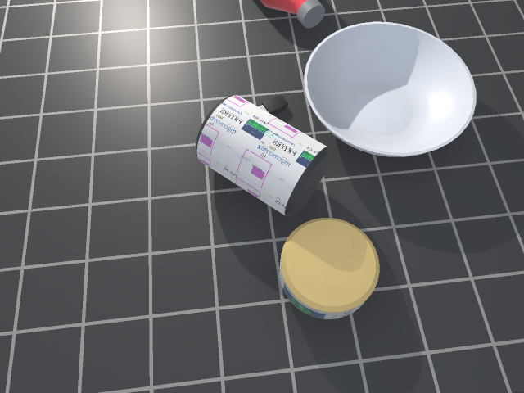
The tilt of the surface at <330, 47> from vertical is 29 degrees.
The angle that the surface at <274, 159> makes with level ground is 24 degrees.
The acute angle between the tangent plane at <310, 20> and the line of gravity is 0 degrees.
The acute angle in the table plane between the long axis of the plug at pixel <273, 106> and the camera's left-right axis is 32 degrees.
